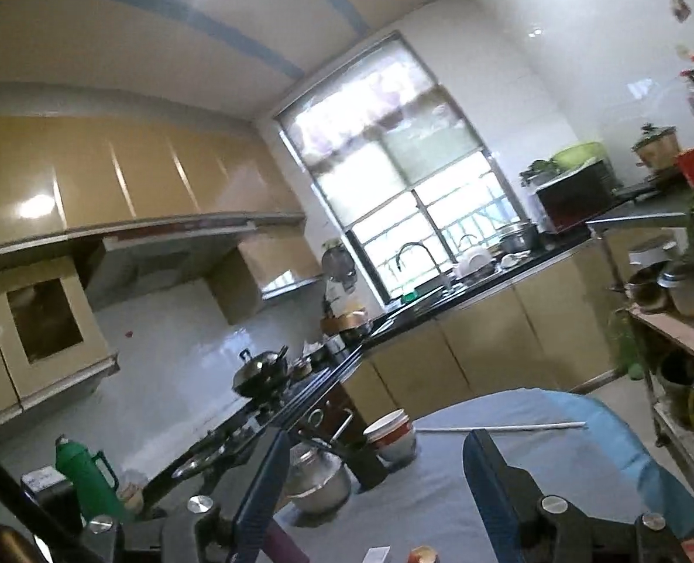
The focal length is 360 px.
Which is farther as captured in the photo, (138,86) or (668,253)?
(138,86)

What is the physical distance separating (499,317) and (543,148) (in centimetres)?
115.4

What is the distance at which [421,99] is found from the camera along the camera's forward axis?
2191mm

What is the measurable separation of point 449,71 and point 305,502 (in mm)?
2464

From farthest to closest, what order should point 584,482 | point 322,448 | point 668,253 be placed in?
point 668,253 > point 322,448 > point 584,482

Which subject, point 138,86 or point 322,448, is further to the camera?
point 138,86

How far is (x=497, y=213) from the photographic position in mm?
2172

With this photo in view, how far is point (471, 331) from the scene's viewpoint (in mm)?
1689

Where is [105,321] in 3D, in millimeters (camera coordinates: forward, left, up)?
(1350, 1090, -133)

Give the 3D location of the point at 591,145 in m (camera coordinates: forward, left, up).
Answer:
(1.468, -1.231, 0.768)

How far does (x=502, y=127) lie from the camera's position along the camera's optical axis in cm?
197.2

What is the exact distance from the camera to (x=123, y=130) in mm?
1421

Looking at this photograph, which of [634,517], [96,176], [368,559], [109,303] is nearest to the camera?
[634,517]

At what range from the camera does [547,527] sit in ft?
0.205

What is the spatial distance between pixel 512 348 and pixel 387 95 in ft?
6.027

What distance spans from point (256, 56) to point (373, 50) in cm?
84.0

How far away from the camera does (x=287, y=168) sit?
2581 mm

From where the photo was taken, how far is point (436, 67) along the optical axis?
6.796 feet

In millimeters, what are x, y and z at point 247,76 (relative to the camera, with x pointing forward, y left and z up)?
(2094, 682, 1406)

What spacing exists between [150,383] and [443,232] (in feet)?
6.322

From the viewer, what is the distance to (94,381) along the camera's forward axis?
3.302ft

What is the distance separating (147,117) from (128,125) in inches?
9.64

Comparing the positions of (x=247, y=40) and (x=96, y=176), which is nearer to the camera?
(x=96, y=176)
